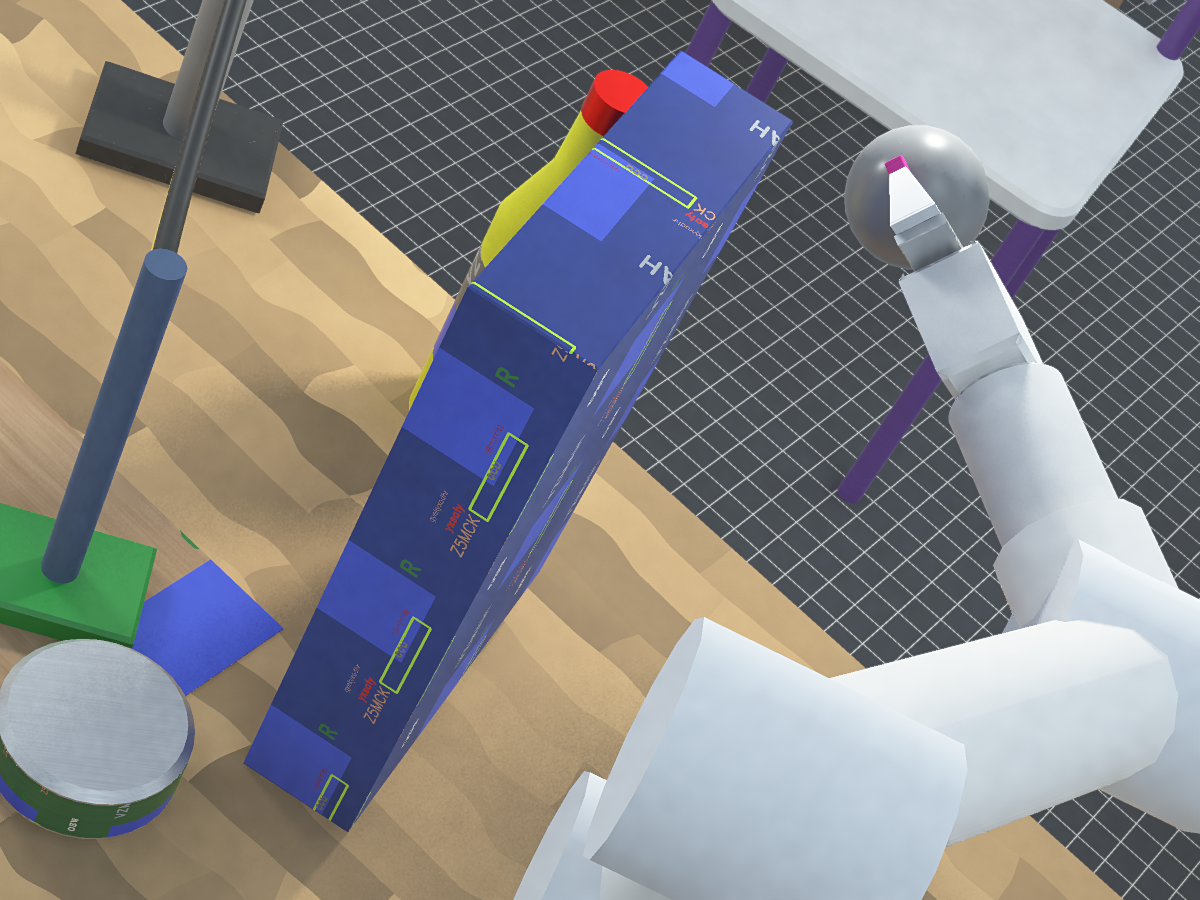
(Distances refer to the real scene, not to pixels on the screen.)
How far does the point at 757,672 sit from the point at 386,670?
0.941 feet

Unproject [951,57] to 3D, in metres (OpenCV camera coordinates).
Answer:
(0.361, -0.403, 2.549)

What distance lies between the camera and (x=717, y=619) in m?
1.28

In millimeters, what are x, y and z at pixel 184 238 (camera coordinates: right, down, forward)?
(-220, -112, 1316)

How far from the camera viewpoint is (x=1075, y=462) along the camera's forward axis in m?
1.04

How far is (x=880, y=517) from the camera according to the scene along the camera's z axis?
274.9cm

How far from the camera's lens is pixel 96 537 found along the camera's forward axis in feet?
3.75

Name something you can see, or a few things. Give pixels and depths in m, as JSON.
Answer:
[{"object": "box", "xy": [512, 431], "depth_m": 0.929}, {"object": "can", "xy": [91, 738], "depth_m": 1.045}]

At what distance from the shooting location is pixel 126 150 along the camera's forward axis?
4.338 ft

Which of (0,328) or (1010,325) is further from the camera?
(0,328)

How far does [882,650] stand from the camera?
2.61 meters

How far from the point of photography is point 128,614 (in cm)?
112.0

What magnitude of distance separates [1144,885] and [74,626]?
166.6cm

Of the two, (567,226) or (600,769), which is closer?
(567,226)

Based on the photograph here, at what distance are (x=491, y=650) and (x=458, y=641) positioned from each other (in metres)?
0.17

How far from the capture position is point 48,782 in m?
1.03

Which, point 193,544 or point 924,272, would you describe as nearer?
point 924,272

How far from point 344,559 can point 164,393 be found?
0.880 feet
